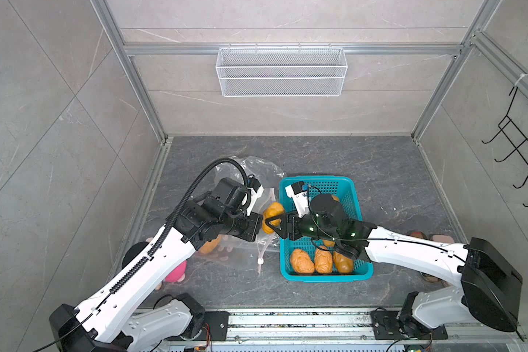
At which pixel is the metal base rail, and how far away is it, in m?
(253, 336), 0.743 m
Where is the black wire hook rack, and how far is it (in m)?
(511, 130), 0.788 m
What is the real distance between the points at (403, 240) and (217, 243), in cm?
57.4
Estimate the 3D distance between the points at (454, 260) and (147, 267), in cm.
51.6
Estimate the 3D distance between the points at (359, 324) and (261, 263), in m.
0.34
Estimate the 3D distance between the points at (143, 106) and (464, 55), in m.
1.23
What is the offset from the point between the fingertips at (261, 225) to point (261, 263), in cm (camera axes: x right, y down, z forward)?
0.0, 9.9, -1.1
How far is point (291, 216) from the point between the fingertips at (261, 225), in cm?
10.5
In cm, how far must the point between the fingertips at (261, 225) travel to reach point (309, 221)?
13.7
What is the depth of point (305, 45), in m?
0.92
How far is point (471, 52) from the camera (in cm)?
93.4
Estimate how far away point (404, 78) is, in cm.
105.0
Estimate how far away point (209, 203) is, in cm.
54.7
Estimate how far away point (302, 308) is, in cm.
79.5
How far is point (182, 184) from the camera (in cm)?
106.8
